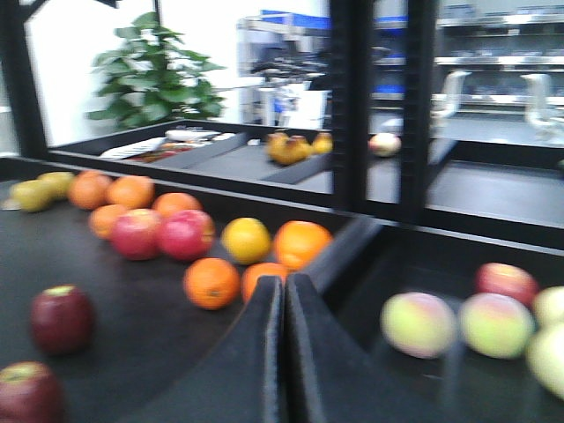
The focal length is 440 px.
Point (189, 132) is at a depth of one hundred seventy-three centimetres.
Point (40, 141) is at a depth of one hundred thirty-four centimetres.
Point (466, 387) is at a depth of forty-nine centimetres.
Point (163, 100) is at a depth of two hundred sixty-six centimetres.
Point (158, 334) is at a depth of fifty-nine centimetres.
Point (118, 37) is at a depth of two hundred seventy-four centimetres.
